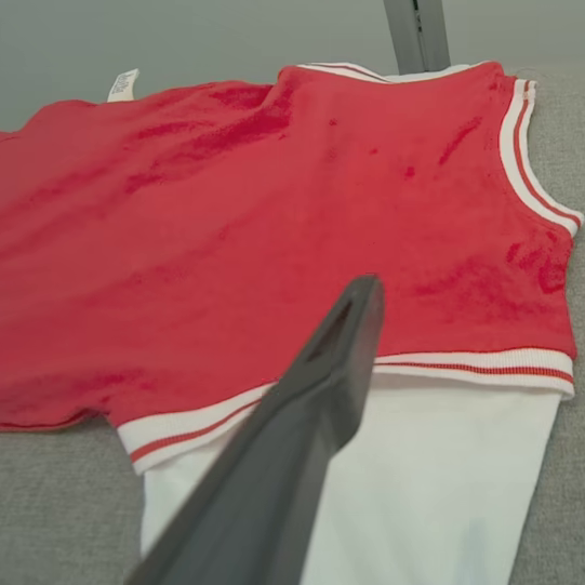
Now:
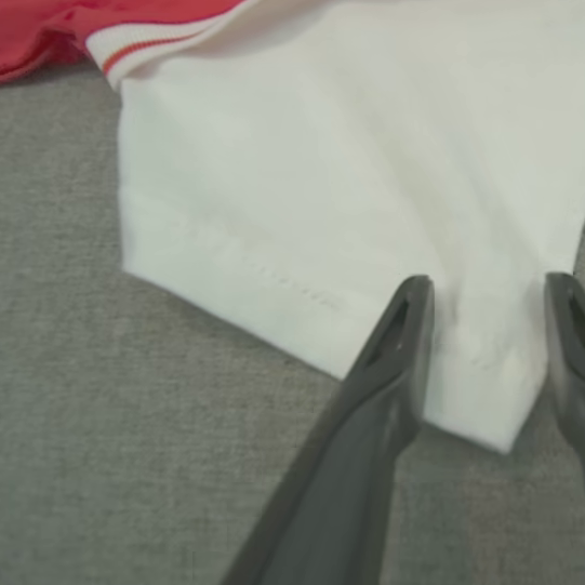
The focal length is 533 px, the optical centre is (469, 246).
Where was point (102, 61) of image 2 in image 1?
[130, 449]
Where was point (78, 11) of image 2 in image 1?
[113, 394]
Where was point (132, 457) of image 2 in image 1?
out of view
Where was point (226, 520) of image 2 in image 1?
out of view
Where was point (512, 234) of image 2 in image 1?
out of view
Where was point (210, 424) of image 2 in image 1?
out of view
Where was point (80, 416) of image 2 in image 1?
out of view
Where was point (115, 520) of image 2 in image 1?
out of view
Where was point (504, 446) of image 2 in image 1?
out of view
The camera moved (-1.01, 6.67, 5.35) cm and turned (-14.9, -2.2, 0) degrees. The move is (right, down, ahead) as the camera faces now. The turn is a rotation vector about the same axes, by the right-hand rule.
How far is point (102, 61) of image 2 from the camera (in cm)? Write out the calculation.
Match in image 1: (130, 449)
Lens distortion: too large to triangulate
Depth by eye ~ 13.2 cm
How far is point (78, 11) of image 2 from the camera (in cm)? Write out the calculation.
Match in image 1: (113, 394)
Lens distortion: too large to triangulate
Depth by eye ~ 14.3 cm
